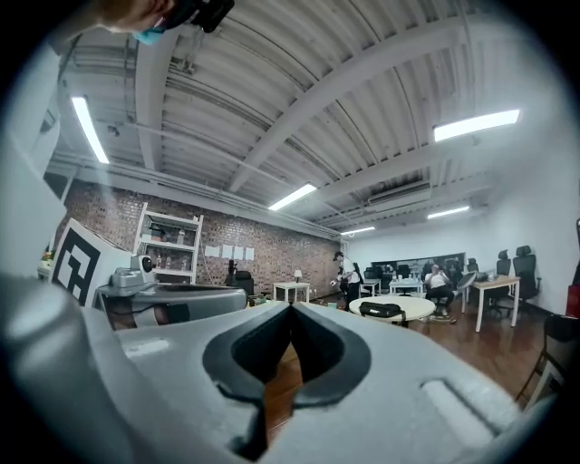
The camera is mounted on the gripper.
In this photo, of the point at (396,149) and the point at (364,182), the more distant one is the point at (364,182).
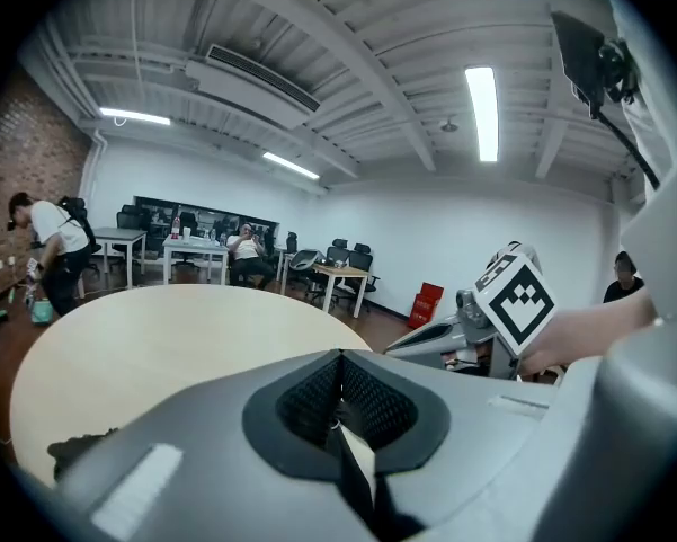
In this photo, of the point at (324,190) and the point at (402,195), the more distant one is the point at (324,190).
